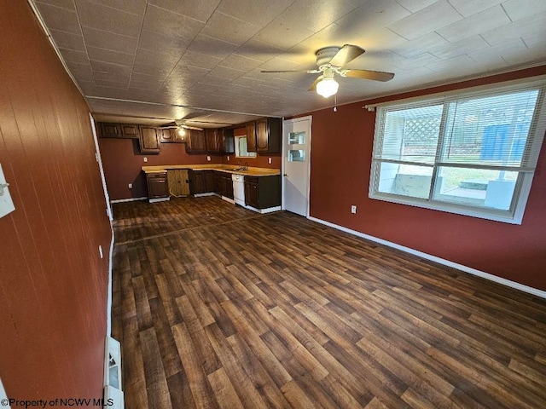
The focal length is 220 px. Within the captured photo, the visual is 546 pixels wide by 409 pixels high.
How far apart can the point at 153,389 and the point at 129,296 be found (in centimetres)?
117

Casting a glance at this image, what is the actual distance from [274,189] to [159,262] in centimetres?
307

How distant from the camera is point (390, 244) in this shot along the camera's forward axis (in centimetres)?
344

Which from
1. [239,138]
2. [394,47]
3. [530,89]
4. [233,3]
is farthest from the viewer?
[239,138]

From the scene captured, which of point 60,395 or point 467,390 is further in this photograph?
point 467,390

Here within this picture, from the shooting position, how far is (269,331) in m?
1.84

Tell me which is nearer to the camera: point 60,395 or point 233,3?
point 60,395

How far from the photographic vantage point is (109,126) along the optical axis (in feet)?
18.8

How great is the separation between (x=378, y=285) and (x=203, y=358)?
1.89m

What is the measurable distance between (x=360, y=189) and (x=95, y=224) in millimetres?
3601

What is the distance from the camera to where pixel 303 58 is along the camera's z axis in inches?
75.4

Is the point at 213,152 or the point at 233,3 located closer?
the point at 233,3

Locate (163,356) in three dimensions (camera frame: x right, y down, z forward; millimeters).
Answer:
(-795, 1105, 1608)

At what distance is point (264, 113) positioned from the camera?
4.62 m

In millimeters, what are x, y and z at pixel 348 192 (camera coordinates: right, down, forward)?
(1344, -220, 3947)

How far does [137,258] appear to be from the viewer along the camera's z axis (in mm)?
3047

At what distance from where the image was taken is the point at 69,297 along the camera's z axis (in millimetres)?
958

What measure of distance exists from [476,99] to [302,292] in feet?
9.38

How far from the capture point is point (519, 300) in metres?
2.21

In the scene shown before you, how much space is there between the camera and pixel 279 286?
2.45 metres

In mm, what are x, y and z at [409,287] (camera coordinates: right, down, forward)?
(1498, 910, 2426)

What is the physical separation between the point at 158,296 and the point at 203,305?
0.51 meters

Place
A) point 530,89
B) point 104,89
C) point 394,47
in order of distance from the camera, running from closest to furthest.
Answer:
point 394,47
point 530,89
point 104,89
